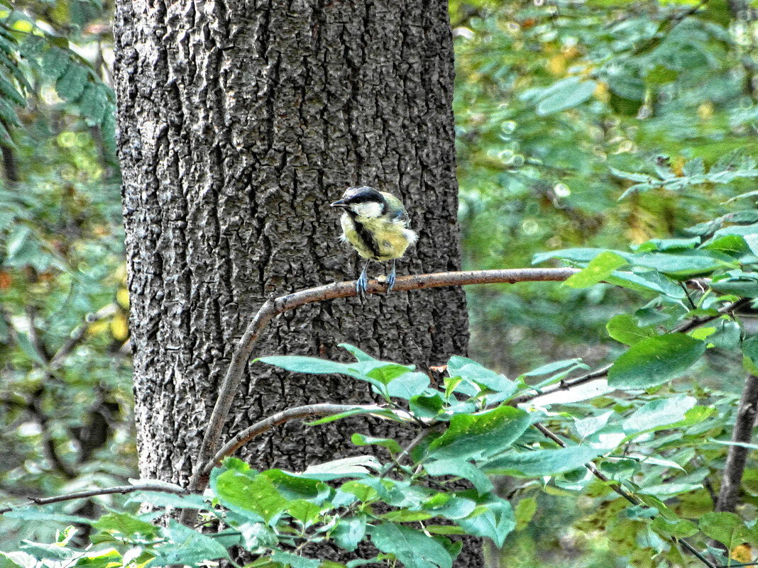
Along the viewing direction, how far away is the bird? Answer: 880 millimetres.
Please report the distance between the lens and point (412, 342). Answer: 909 millimetres.
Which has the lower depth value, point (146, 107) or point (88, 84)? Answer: Point (146, 107).
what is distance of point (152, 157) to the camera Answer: 886 millimetres.
